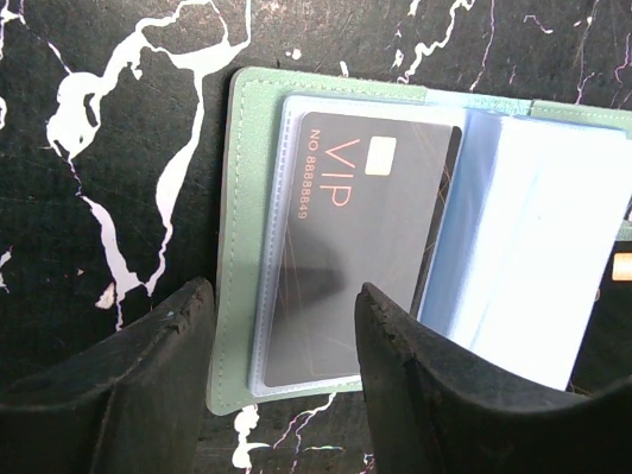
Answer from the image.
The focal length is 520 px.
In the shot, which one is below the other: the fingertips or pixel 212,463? Pixel 212,463.
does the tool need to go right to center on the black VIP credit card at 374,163 Yes.
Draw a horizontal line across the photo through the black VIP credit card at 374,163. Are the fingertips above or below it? Below.
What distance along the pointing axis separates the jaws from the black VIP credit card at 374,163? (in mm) 27mm.
